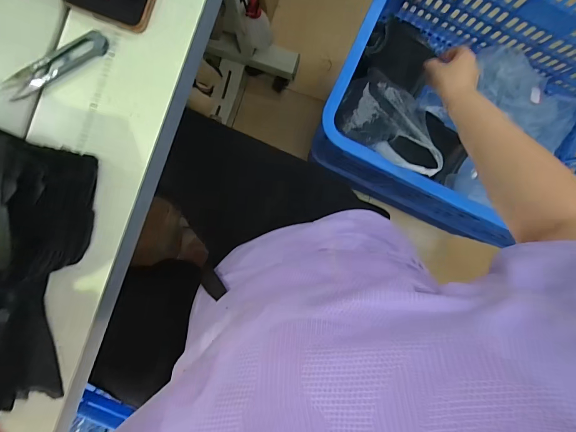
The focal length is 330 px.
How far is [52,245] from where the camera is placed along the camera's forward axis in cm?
29.2

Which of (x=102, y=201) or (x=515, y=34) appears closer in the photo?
(x=102, y=201)

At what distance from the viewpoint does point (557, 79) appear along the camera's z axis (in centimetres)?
68.0

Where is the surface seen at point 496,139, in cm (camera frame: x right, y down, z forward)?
(23.5, -8.7, 35.2)

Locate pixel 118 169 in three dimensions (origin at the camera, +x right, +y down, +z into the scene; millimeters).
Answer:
(-158, -45, 312)

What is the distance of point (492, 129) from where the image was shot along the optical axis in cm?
35.9

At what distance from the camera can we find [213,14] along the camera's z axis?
1.058 feet

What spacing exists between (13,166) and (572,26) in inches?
32.52

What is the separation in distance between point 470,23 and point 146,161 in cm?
70.8

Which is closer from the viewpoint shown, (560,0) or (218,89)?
(560,0)

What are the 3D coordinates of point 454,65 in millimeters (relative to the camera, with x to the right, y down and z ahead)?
(231, -208, 429)

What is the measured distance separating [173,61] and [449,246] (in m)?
0.740

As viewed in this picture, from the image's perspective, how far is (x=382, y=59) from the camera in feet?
1.951

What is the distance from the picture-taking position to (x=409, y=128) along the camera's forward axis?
0.506 m

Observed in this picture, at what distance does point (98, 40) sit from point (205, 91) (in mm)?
284

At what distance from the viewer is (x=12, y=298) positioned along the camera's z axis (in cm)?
28.0

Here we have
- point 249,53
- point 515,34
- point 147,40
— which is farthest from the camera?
point 249,53

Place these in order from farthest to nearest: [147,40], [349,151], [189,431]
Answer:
[349,151] > [147,40] > [189,431]

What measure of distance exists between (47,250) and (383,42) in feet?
1.974

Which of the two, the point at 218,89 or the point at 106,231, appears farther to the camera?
the point at 218,89

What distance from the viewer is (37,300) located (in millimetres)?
312

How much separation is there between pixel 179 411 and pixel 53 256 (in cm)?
20.1

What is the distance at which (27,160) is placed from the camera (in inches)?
9.93
